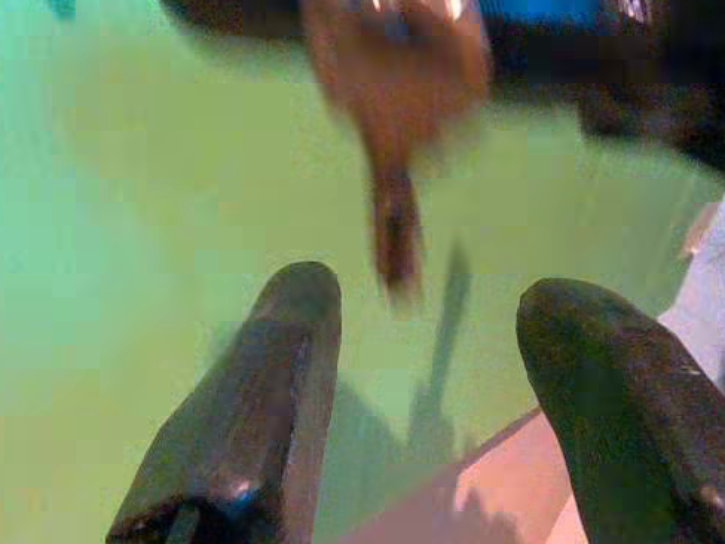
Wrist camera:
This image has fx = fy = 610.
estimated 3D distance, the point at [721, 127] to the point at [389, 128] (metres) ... 0.051
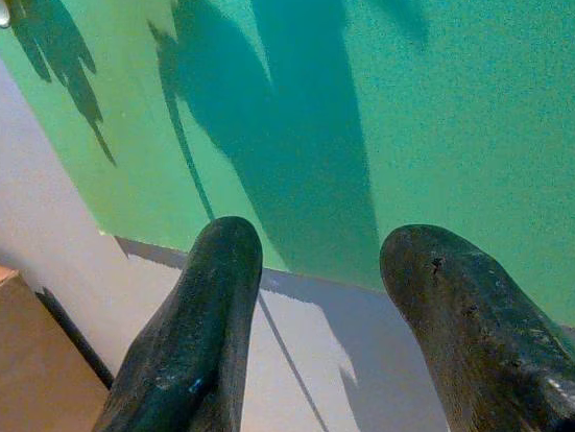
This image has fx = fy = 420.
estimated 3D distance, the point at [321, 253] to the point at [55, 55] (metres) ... 0.244
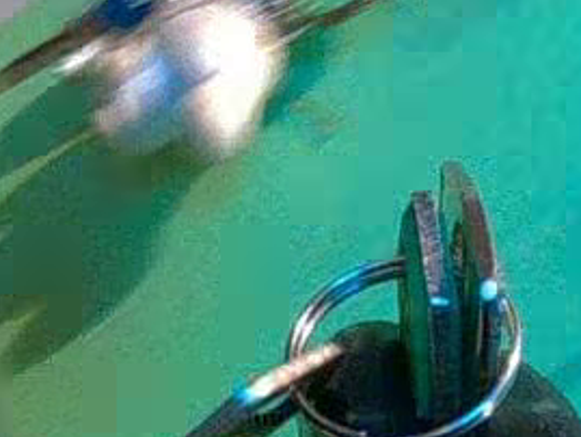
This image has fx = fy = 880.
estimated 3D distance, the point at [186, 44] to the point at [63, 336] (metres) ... 0.074
